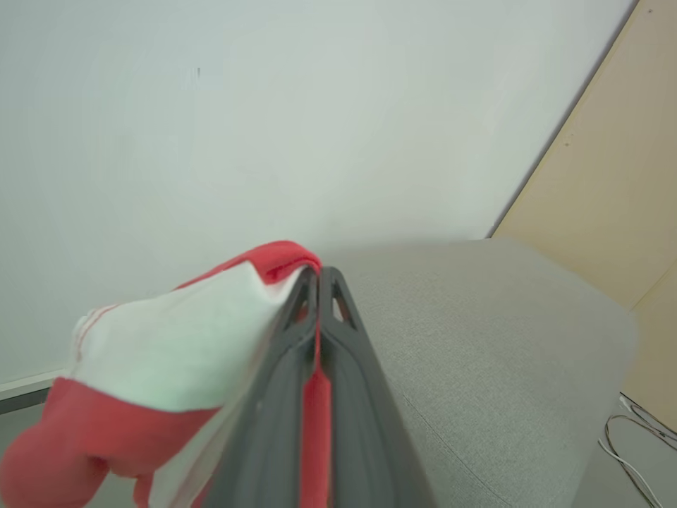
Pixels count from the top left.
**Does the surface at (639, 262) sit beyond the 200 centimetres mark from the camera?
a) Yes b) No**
b)

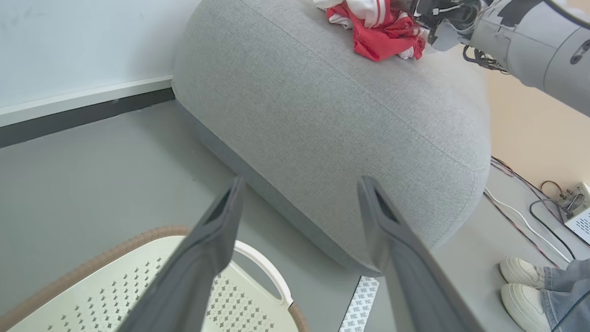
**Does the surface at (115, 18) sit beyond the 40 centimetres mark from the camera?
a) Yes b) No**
a)

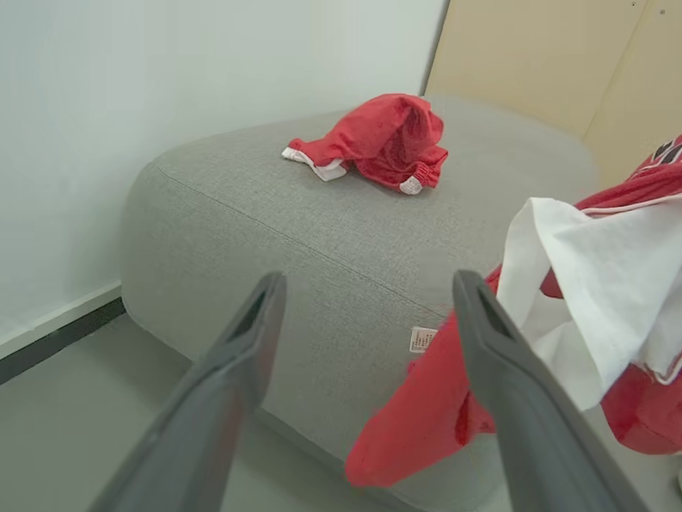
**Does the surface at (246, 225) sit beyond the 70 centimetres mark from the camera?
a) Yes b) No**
b)

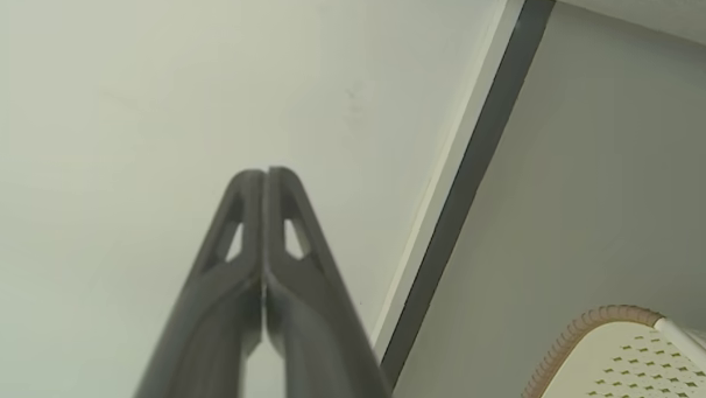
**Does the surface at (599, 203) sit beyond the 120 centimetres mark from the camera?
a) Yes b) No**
b)

